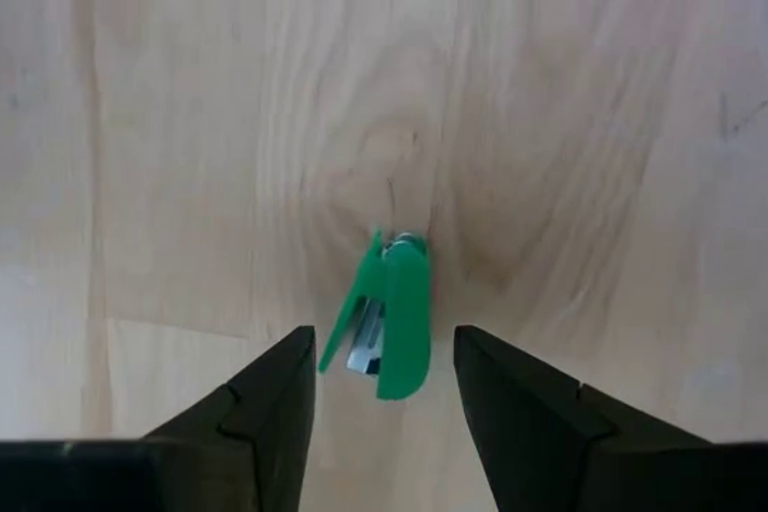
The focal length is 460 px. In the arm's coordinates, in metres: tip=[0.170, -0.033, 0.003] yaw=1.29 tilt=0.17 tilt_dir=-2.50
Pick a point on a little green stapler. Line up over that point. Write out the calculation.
Little green stapler: at (390, 316)
Going straight down, the gripper lands at: (383, 341)
Offset right in the picture: about 0.001 m
Offset up in the picture: about 0.007 m
Picture right, in the arm's axes = (cos(yaw), sin(yaw)) = (cos(1.29), sin(1.29)) = (0.277, 0.961)
Picture up, in the arm's axes = (-sin(yaw), cos(yaw)) = (-0.961, 0.277)
Move = offset right * picture right + offset up * picture up = 0.001 * (0.277, 0.961) + 0.007 * (-0.961, 0.277) = (-0.006, 0.003) m
Goal = tip + move = (0.170, -0.033) + (-0.006, 0.003) = (0.164, -0.030) m
Length of the move = sqrt((-0.006)^2 + 0.003^2) = 0.007 m
Lined up to begin with (within 0.02 m)? 0.007 < 0.02, so yes
